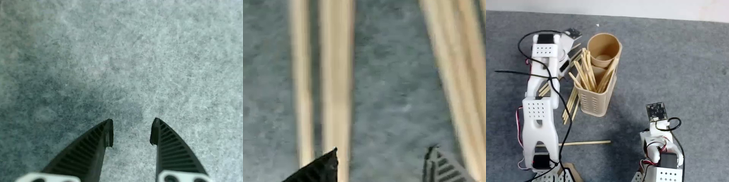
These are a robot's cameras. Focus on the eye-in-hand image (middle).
Along the camera's viewing axis, the loose pale wooden chopsticks at (337,49) is 5 inches out.
Along the camera's viewing axis, the spot at (439,122) is 6 inches out.
Along the camera's viewing axis, the spot at (453,153) is 6 inches out.
Along the camera's viewing axis, the spot at (484,152) is 6 inches out.
